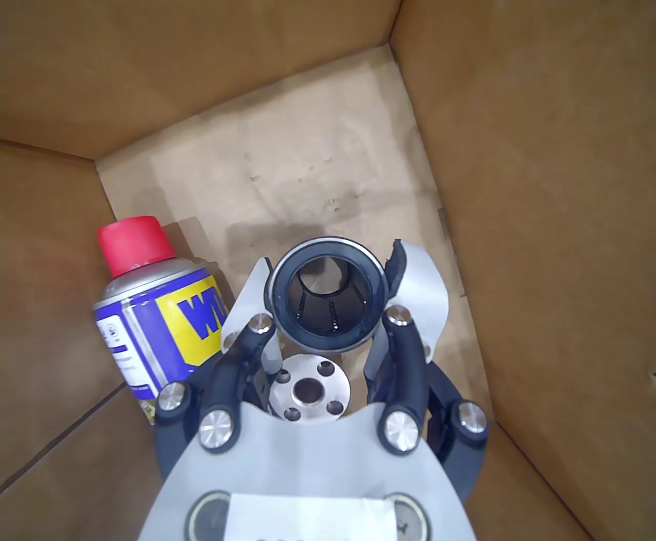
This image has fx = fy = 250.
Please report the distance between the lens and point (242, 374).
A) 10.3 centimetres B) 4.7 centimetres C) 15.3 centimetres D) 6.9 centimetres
D)
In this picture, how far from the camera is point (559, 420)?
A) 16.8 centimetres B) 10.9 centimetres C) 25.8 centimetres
B)
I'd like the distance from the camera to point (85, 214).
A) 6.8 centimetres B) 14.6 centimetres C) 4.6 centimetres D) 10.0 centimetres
B)
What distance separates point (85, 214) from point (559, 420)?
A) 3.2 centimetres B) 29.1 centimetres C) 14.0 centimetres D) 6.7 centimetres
B)
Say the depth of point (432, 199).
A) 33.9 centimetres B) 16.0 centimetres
B)
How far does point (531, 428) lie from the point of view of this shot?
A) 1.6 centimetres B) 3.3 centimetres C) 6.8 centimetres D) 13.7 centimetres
D)
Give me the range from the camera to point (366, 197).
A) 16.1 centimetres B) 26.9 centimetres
A)
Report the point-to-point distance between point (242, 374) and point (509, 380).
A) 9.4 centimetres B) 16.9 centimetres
B)
